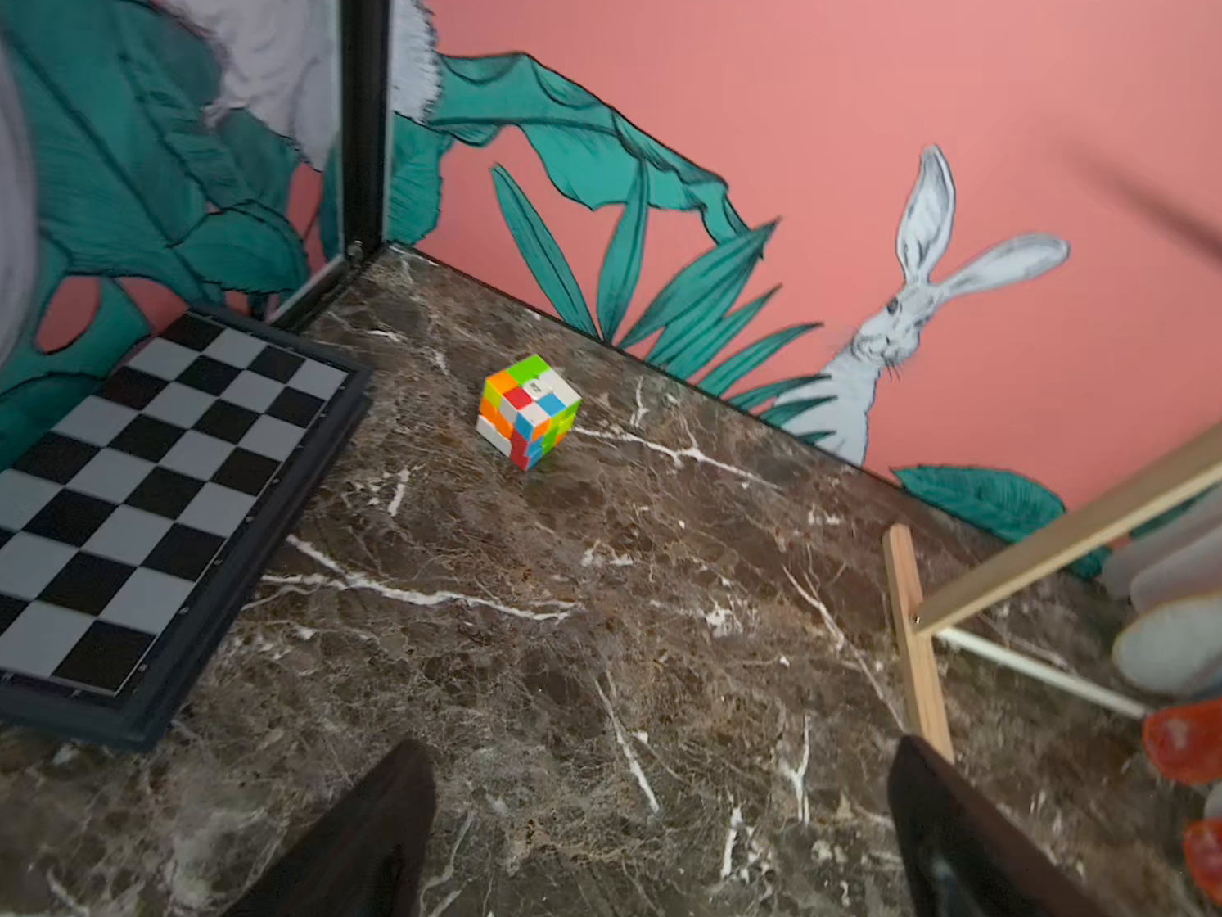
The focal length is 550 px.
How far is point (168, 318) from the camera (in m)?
0.379
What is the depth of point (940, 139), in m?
0.452
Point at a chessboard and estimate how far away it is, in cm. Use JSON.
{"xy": [60, 607], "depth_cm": 26.4}
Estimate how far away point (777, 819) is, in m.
0.376
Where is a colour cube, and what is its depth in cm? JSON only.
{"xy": [529, 405], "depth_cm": 42.9}
